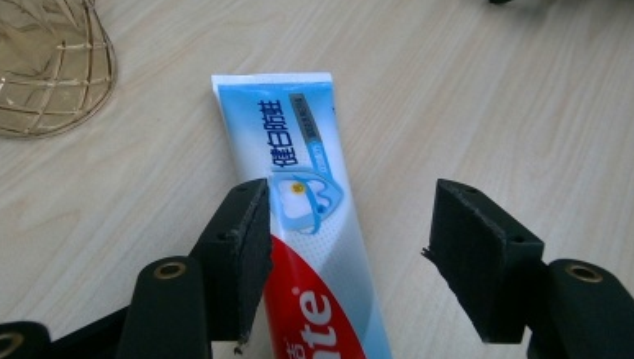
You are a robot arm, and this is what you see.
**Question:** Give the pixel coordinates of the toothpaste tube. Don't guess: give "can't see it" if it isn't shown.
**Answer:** (307, 189)

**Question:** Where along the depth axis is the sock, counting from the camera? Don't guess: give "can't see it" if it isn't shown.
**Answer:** can't see it

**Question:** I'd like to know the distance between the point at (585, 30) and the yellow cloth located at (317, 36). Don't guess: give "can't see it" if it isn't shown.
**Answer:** can't see it

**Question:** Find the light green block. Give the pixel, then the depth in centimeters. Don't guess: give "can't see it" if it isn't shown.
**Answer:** can't see it

